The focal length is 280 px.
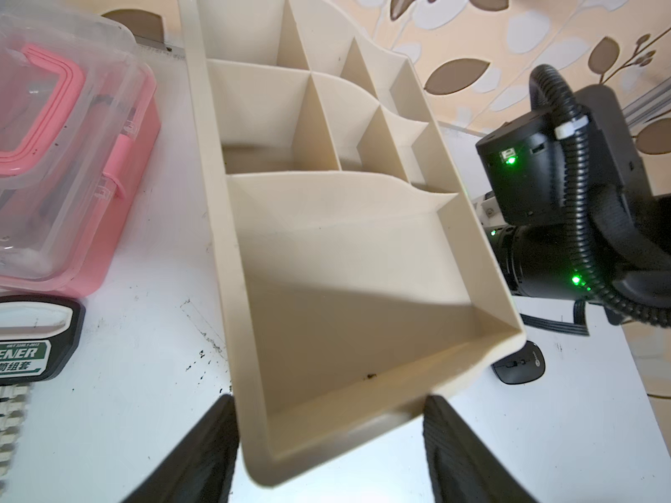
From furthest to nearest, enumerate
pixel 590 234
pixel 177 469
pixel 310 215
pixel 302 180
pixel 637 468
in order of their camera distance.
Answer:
pixel 637 468 → pixel 590 234 → pixel 310 215 → pixel 302 180 → pixel 177 469

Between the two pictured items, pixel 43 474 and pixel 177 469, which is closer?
pixel 177 469

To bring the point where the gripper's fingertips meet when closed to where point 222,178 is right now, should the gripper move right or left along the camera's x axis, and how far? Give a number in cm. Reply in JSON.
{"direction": "left", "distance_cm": 3.9}

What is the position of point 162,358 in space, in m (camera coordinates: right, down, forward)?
(-0.191, 0.111, 0.309)

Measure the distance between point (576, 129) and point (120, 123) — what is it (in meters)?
0.391

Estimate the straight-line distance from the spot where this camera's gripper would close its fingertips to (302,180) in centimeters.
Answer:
8.3

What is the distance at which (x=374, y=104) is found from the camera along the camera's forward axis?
0.553 feet

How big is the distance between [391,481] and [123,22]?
0.734 m

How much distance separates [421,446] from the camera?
0.367 metres

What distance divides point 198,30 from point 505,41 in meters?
0.576

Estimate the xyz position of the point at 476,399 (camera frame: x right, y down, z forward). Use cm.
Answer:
(20.8, 20.5, 41.6)

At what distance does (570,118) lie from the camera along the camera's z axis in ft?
0.500

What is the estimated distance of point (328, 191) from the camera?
133 millimetres

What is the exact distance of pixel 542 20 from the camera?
1.524 ft

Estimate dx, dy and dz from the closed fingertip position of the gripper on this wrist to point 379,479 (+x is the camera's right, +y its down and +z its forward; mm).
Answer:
(54, 206, 242)

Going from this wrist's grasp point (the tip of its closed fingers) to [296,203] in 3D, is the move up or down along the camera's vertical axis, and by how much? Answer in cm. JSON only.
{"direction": "up", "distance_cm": 7.2}

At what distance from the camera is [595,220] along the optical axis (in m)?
0.163

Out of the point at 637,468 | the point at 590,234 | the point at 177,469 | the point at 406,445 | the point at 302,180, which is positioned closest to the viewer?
the point at 177,469

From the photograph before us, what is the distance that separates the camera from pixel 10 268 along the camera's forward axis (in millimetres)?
217

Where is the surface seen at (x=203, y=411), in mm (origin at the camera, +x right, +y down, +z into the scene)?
(-144, 164, 304)

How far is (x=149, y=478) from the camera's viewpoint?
6.1cm

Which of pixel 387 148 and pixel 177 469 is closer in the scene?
pixel 177 469

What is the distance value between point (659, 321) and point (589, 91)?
125mm

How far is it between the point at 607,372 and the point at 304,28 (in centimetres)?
71.3

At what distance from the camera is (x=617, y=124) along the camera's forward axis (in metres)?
0.161

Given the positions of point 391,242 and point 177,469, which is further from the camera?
point 391,242

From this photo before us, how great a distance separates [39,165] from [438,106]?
2.102 feet
